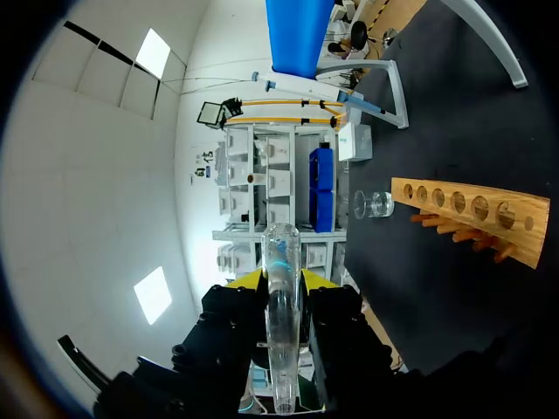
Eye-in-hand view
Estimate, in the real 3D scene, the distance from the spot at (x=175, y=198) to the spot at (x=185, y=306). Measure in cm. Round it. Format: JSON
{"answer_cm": 178}
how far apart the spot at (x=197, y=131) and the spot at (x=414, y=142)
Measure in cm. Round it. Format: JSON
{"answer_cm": 263}
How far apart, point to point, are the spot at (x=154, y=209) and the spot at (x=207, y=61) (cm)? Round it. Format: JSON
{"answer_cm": 240}
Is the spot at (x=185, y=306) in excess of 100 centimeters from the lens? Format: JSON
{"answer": true}
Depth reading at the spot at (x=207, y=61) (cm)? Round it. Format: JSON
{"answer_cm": 210}
